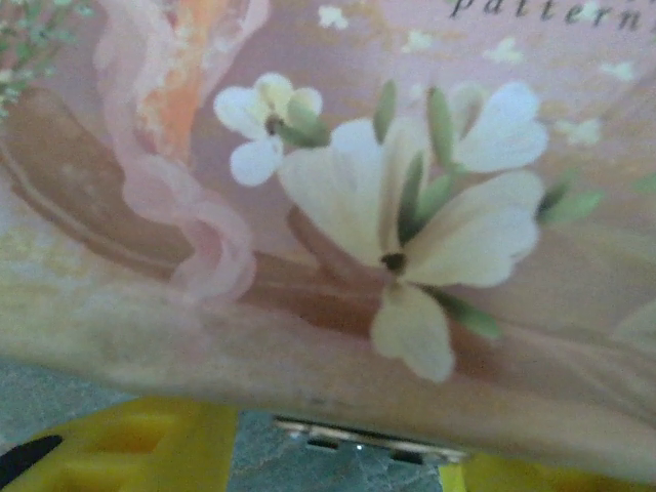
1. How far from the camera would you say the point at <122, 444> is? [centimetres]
around 6.7 cm
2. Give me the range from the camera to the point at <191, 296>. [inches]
around 2.3 in
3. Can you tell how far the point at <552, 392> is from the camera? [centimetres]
around 5.6 cm
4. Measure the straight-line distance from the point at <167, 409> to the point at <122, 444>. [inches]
around 0.3 in
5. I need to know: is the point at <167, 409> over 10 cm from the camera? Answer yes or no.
no
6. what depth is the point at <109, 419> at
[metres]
around 0.069 m
